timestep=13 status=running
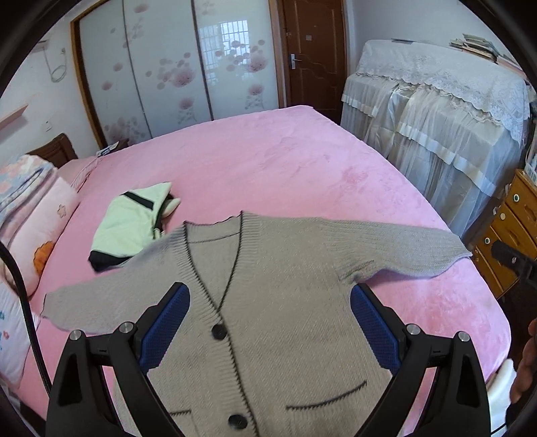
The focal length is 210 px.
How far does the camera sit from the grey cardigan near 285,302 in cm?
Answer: Maybe 35.5 cm.
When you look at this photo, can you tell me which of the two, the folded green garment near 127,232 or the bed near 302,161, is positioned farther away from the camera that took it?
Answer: My answer is the bed.
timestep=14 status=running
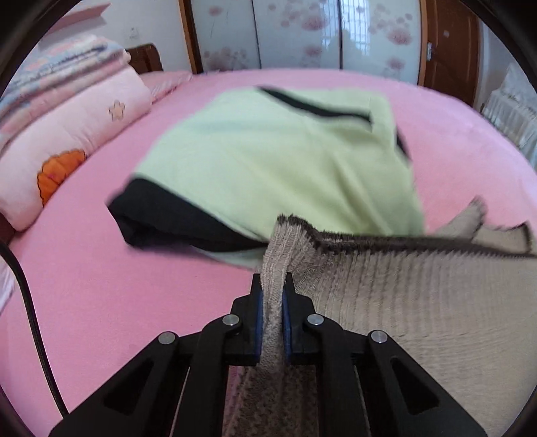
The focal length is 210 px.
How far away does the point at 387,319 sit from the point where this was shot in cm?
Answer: Looks like 10.4 cm.
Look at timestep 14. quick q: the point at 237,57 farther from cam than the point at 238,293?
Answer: yes
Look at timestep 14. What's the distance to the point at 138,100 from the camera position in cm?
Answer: I'd say 50.0 cm.
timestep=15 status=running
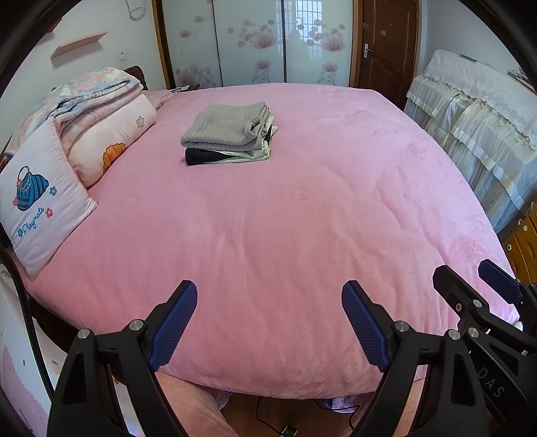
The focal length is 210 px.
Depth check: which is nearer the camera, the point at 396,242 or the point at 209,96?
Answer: The point at 396,242 is nearer.
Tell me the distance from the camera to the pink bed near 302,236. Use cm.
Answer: Roughly 40.6 cm.
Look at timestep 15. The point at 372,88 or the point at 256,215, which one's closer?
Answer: The point at 256,215 is closer.
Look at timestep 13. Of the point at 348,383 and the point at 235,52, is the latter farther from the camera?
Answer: yes
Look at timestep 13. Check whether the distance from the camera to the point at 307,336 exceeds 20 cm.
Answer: yes
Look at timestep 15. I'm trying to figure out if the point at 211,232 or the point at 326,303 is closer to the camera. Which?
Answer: It's the point at 326,303.
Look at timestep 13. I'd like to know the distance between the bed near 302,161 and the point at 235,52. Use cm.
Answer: Somewhere around 160.1 cm.
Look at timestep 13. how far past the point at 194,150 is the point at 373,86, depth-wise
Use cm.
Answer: 19.1 cm farther.
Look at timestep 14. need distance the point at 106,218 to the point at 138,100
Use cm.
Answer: It's about 58.2 cm.
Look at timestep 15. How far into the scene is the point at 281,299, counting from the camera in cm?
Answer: Approximately 32.7 cm.
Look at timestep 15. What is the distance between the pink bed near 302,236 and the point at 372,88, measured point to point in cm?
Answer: roughly 292.3 cm
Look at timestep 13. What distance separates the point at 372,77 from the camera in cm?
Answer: About 112.9 cm.
